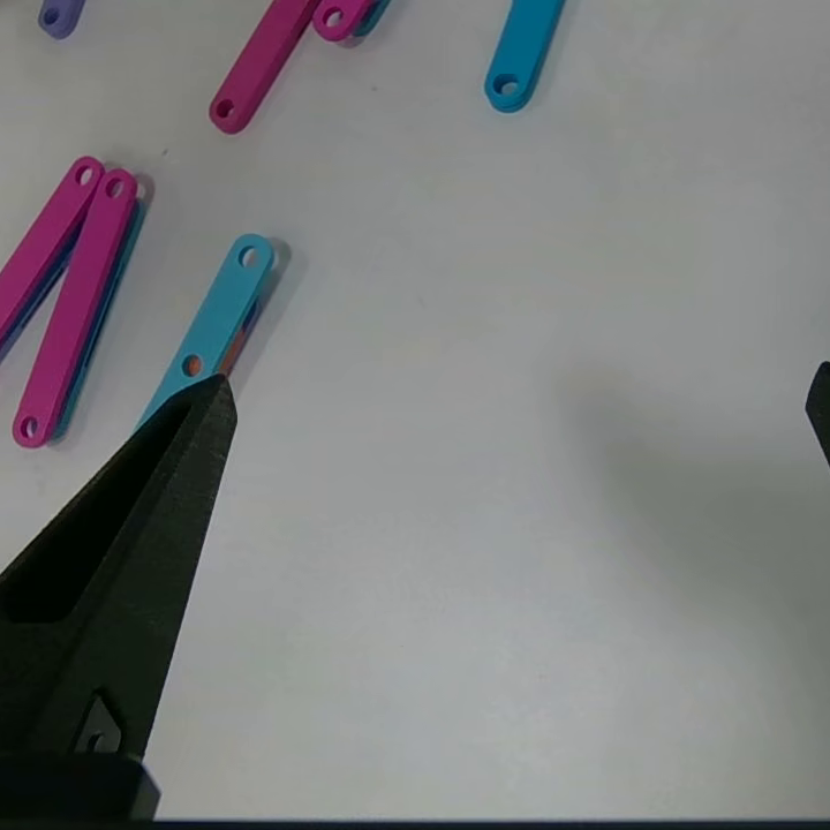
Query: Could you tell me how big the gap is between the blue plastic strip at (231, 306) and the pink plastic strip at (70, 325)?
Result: Around 4.4 centimeters
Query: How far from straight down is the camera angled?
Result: Around 24 deg
